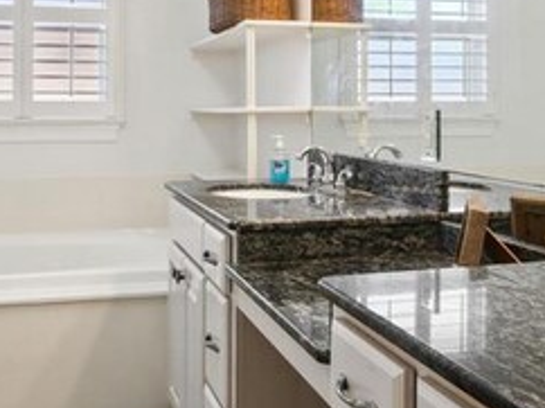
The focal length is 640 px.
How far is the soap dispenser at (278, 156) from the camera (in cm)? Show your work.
Opposite edges: (280, 134), (279, 185)
True size: about 20.3 cm
Apparent size = sqrt((280 - 279)^2 + (185 - 134)^2) = 51 px
Depth = focal length * true size / apparent size = 640 * 20.3 / 51 = 254.7 cm
